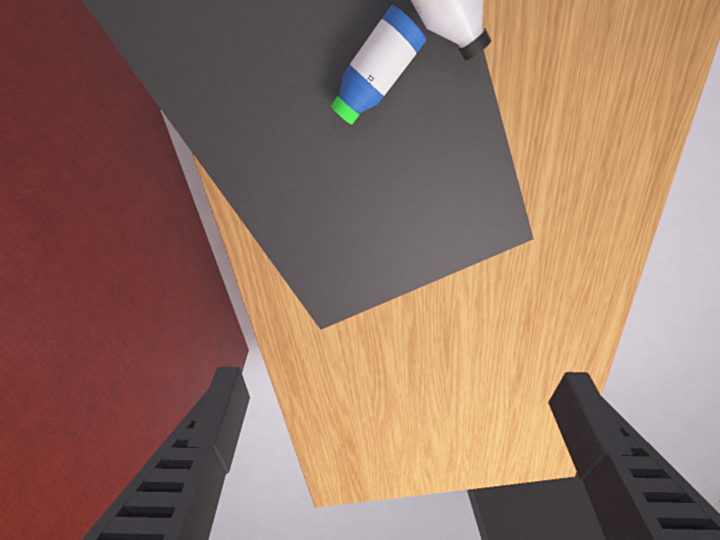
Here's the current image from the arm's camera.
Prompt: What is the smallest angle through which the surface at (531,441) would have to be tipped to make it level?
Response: 0 deg

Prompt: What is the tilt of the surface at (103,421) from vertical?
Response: 0 deg

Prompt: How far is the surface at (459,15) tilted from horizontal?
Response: 33 deg

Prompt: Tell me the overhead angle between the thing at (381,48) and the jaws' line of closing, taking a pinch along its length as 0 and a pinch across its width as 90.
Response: 51 deg

